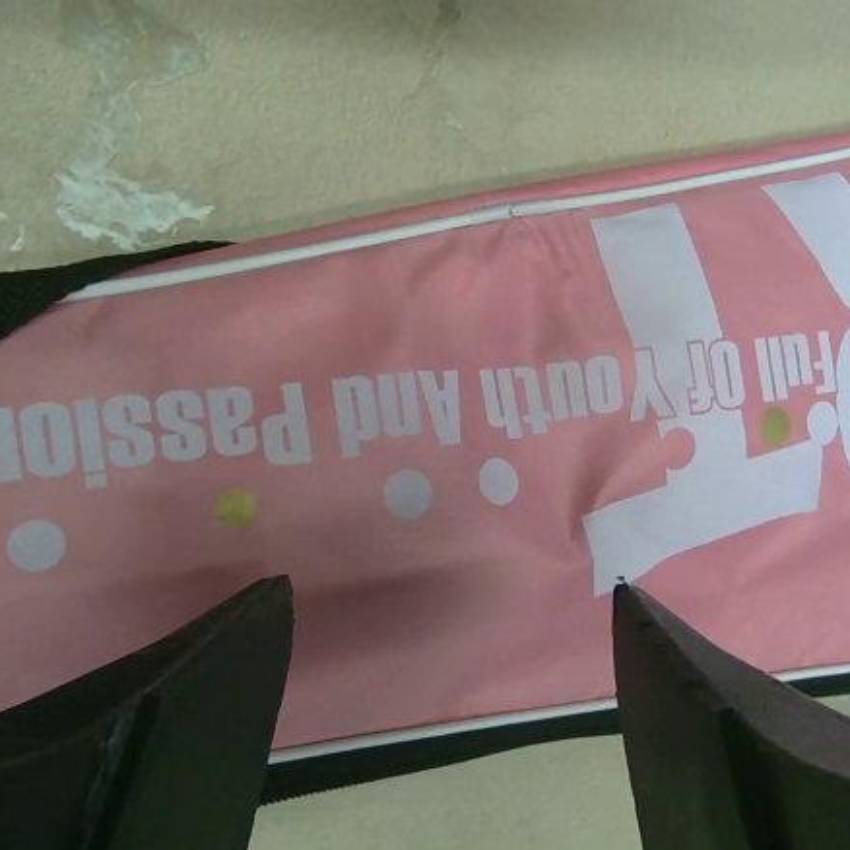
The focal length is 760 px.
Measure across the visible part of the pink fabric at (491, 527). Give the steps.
Physical size ≈ 14.1 cm
Edges: (451, 203), (515, 712)
Apparent size = √((515 - 451)² + (712 - 203)²) = 513 px
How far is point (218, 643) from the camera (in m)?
0.105
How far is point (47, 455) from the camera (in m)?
0.173
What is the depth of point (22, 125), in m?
0.168
